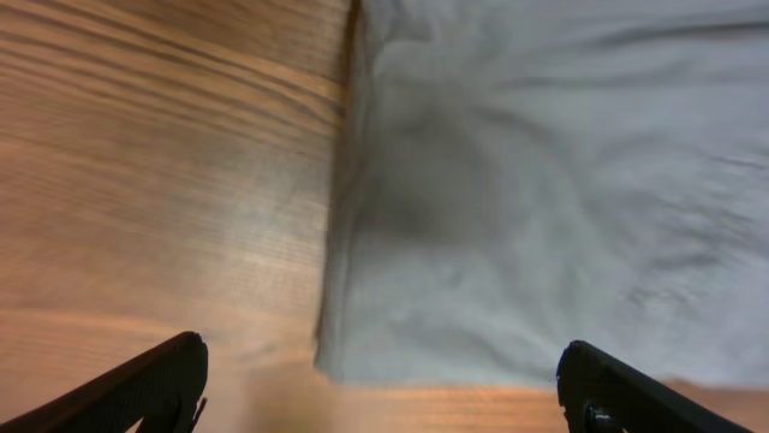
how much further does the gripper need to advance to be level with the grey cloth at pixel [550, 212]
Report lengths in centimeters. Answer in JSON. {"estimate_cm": 11.2}
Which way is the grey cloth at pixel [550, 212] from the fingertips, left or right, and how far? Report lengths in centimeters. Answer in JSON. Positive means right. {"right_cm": 8.6}
